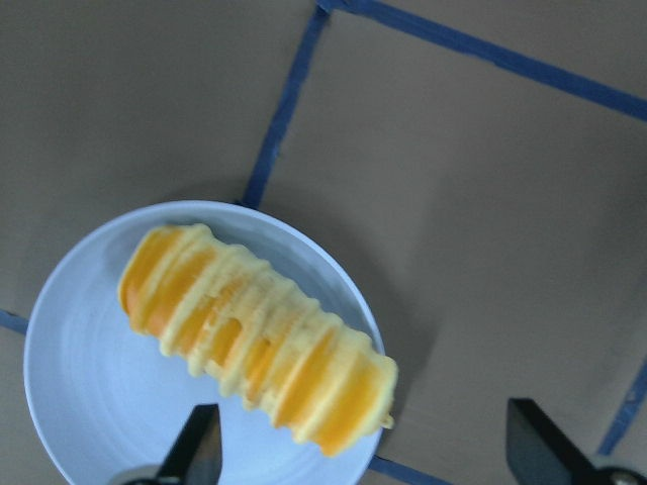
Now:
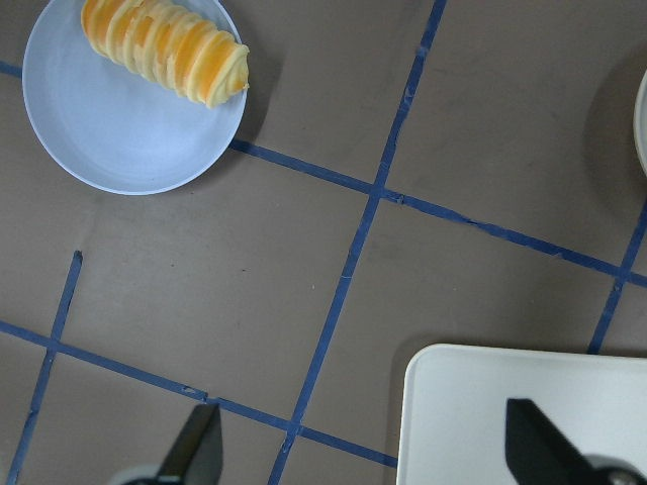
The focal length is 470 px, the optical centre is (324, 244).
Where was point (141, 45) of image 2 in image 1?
[218, 363]
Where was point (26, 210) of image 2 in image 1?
out of view
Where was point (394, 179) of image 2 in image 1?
out of view
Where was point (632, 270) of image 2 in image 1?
out of view
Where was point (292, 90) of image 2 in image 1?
[445, 383]
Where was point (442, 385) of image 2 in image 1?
out of view
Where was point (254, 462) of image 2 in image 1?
out of view
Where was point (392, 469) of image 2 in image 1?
out of view
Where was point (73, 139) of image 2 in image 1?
[105, 434]
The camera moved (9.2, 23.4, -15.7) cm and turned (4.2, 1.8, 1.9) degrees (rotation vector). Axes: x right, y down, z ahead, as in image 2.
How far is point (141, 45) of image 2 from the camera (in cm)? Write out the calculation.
Same point in image 1: (218, 363)
Lens distortion: small
Without the rotation = (218, 363) rotated by (-4.2, -1.8, -1.9) degrees = (205, 405)
Disparity in y = 405 - 45 = 360 px
Pixels from centre = 405 - 244 = 161 px
Depth = (focal length · move down - pixels from centre · move ahead) / disparity = (470 · 23.4 - 161 · (-15.7)) / 360 = (10998 - (-2527.7)) / 360 = 13525.7 / 360 = 37.6 cm
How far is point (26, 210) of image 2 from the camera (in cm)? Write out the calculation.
Same point in image 1: out of view, so can't triangulate
Estimated depth ≈ 43.5 cm
